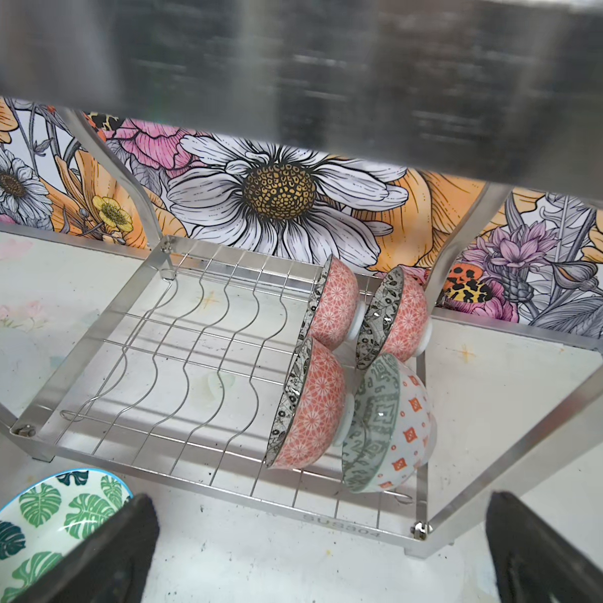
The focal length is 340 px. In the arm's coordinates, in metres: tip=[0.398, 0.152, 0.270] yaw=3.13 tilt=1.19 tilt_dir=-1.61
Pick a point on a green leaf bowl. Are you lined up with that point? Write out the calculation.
Green leaf bowl: at (44, 522)
Spot straight below the gripper: (297, 598)
Gap right in the image ≈ -0.218 m
Gap up in the image ≈ 0.046 m
Image right, in the arm's axes = (cos(yaw), sin(yaw)) = (cos(3.13), sin(3.13)) = (-1.000, 0.012)
Image up, in the arm's axes = (-sin(yaw), cos(yaw)) = (-0.012, -1.000)
Move = gap right · image right + gap up · image up = -0.218 · (-1.000, 0.012) + 0.046 · (-0.012, -1.000) = (0.217, -0.049) m
Goal = tip + move = (0.398, 0.152) + (0.217, -0.049) = (0.615, 0.103) m
Length of the move = √(0.217² + (-0.049)²) = 0.222 m
Lined up (within 0.02 m)? 0.222 ≥ 0.02, so no
